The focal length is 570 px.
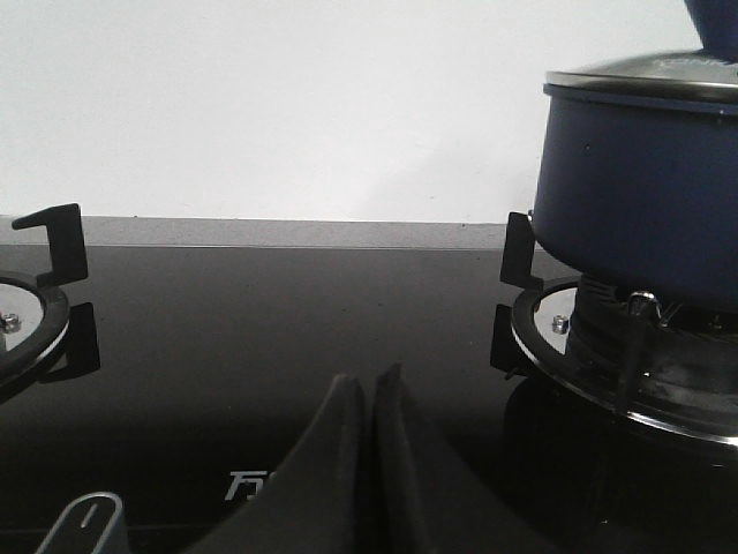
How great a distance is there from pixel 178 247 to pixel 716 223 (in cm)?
38.0

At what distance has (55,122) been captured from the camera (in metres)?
0.508

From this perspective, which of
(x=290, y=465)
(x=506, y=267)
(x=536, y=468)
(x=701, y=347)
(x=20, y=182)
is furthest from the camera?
(x=20, y=182)

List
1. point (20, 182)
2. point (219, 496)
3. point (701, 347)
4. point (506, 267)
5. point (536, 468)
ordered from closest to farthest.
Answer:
point (219, 496) < point (536, 468) < point (701, 347) < point (506, 267) < point (20, 182)

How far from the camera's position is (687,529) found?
0.214m

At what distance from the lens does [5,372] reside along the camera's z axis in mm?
286

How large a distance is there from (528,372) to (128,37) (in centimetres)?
42.2

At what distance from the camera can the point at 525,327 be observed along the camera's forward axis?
1.098 ft

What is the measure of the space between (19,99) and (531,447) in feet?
1.640

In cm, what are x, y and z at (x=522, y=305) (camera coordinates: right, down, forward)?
(9.7, 3.2, 36.0)

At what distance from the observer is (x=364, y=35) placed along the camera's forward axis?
50.6 centimetres

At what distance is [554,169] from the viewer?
0.958 ft

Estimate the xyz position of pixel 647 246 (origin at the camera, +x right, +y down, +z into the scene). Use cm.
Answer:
(12.0, -0.3, 24.7)

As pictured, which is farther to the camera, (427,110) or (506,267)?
(427,110)

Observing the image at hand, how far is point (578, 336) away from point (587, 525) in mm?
119

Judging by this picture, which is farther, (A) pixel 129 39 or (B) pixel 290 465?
(A) pixel 129 39

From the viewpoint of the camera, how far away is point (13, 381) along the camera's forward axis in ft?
0.942

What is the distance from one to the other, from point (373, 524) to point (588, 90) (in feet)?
0.723

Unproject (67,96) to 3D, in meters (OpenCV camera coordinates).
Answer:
(-0.264, -0.137, 0.501)

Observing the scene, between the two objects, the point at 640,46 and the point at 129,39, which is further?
the point at 640,46

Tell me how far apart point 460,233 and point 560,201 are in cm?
24.8

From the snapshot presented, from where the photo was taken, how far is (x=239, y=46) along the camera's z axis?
0.499 metres

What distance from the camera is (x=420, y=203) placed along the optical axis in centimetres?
56.4
